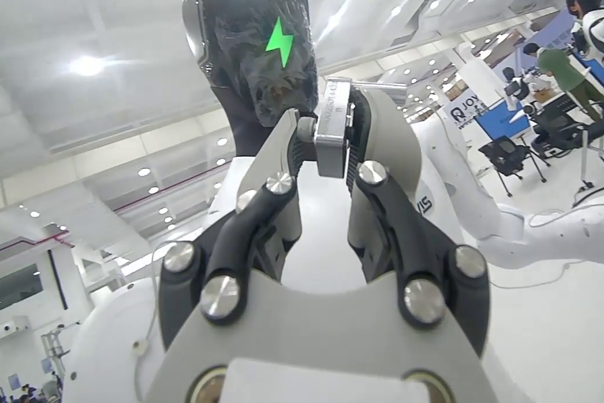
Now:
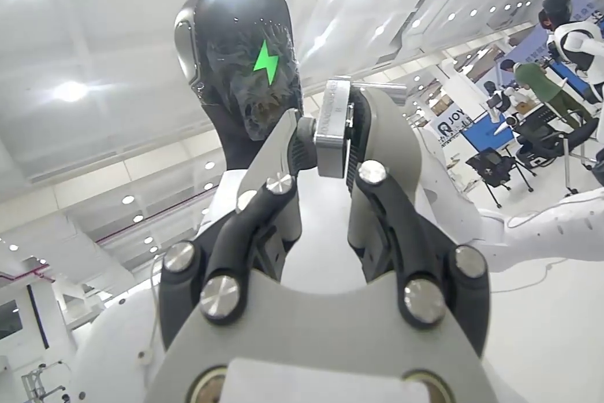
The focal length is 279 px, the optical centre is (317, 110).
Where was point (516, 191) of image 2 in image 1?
[528, 181]
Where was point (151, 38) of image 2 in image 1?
[163, 15]
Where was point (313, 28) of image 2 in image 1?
[328, 7]
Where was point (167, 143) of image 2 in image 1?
[179, 120]
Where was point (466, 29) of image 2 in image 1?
[486, 11]
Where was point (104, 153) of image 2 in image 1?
[118, 128]
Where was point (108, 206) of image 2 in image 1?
[125, 177]
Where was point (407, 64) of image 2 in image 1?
[423, 47]
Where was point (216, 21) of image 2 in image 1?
out of view
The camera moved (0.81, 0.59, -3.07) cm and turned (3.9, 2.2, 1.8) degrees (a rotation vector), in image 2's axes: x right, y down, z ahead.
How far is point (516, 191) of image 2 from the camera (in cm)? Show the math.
In image 1: (528, 181)
Lens distortion: small
Corrected for the turn = (528, 181) rotated by (-3.9, -2.2, -1.8) degrees = (518, 193)
Disparity in x = 518 - 516 = 2 px, too small to triangulate
Depth ~ 343.9 cm
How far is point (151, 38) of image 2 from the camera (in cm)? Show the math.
In image 1: (163, 15)
Lens distortion: too large to triangulate
Depth ~ 311.1 cm
